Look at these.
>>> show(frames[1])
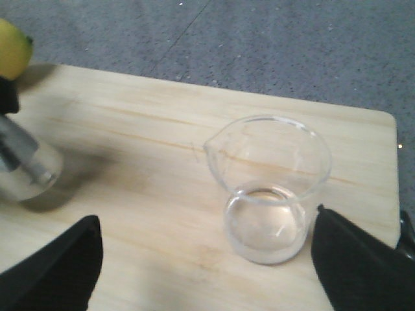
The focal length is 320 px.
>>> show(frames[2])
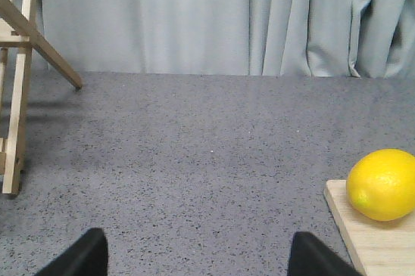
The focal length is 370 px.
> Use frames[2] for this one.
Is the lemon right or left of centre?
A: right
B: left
A
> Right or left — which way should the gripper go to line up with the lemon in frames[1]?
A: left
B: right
A
